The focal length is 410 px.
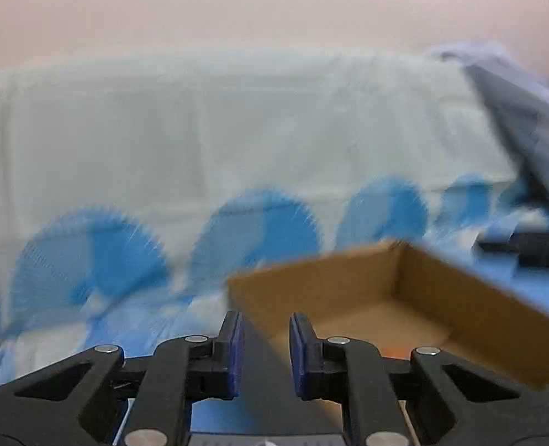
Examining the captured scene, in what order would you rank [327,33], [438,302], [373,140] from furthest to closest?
[327,33] > [373,140] > [438,302]

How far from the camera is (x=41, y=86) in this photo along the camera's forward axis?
0.546 meters

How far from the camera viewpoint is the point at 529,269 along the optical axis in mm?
224

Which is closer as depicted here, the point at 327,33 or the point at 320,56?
the point at 320,56

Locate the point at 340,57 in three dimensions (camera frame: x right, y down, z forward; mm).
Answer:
(138, -344, 800)

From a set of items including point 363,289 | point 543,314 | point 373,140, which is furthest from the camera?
point 373,140

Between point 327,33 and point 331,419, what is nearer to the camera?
point 331,419

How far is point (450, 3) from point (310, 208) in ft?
2.970

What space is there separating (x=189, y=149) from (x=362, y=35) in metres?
0.603

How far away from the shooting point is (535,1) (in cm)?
136.4

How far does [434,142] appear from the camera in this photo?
0.926m

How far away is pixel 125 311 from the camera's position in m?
0.623

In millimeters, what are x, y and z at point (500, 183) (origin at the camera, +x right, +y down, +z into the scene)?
(650, -114, 1053)

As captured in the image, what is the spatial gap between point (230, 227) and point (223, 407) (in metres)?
0.325

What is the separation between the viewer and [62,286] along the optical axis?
1.882 feet

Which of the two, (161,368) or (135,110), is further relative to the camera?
(135,110)

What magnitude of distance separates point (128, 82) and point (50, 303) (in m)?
0.374

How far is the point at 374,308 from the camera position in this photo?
23.76 inches

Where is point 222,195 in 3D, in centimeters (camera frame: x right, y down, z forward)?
(-8.9, -4.6, 69.5)

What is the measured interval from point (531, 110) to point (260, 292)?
0.952 m

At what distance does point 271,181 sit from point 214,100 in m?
0.176

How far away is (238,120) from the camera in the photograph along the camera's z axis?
701 millimetres

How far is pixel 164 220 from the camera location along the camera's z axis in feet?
2.130
